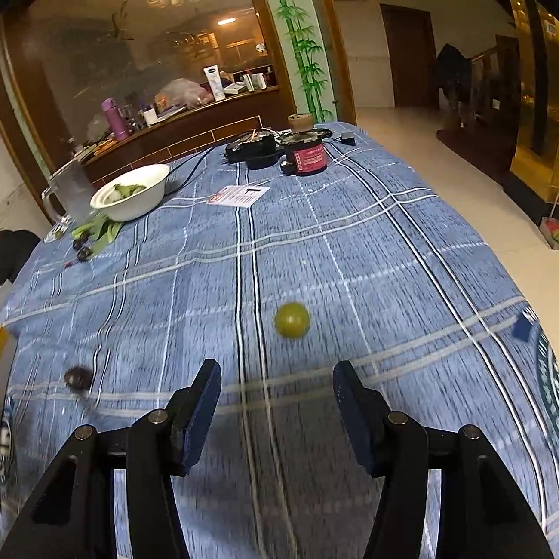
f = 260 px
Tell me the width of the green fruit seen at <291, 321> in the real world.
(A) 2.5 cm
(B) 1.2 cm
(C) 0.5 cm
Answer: (A)
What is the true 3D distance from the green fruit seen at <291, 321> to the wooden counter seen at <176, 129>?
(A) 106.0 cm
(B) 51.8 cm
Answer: (A)
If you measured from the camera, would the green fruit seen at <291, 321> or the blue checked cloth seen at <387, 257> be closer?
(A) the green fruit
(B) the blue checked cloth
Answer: (A)
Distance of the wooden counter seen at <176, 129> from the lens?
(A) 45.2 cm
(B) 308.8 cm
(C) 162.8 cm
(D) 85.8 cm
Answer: (D)
